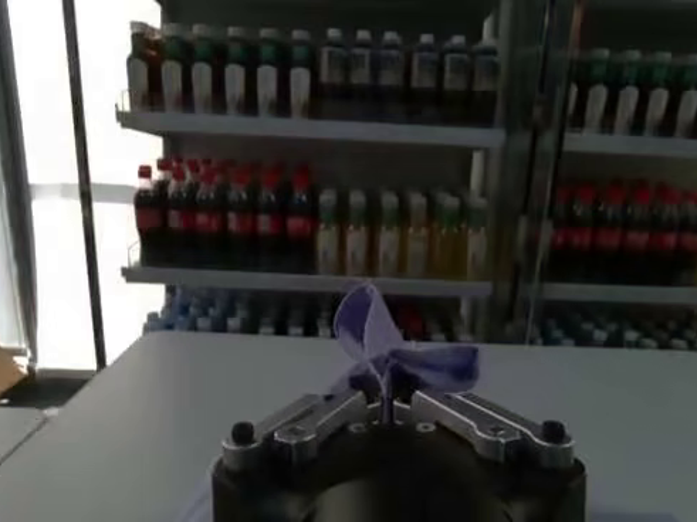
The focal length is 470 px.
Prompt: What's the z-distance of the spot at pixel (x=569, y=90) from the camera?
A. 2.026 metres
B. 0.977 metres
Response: B

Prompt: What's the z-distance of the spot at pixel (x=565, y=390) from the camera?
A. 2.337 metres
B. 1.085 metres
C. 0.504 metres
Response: C

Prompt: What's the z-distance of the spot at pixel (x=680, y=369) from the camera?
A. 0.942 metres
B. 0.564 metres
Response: B

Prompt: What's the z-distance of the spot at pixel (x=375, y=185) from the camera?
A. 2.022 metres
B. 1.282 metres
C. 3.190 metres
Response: B

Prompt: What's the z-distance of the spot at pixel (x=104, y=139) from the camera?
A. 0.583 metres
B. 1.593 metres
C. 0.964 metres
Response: B

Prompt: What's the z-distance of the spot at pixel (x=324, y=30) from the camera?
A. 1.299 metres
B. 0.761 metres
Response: A

